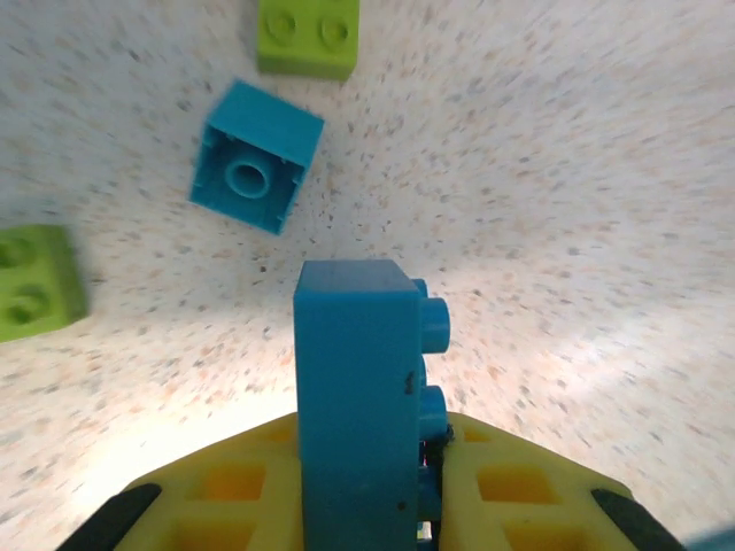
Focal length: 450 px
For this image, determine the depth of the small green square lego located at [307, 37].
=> ~5.5 inches
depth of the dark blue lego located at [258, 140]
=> ~5.0 inches
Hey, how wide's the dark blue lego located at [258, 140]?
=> ~1.2 inches
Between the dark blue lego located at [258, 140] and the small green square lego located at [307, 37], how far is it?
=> ~1.6 inches
